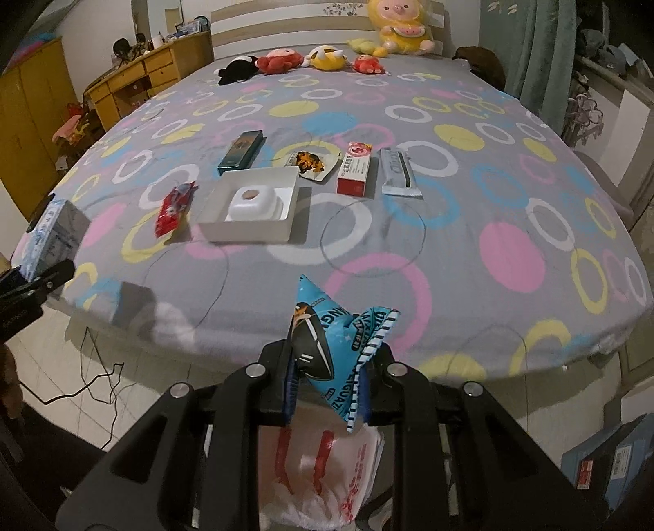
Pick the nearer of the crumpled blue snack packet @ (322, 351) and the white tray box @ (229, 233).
The crumpled blue snack packet.
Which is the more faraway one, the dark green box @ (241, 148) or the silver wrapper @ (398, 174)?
The dark green box.
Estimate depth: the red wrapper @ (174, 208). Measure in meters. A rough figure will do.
0.25 m.
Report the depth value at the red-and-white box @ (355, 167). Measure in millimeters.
290 mm.
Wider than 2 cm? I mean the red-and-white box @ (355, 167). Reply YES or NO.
YES.
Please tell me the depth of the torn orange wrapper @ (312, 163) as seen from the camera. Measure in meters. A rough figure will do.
0.32 m.
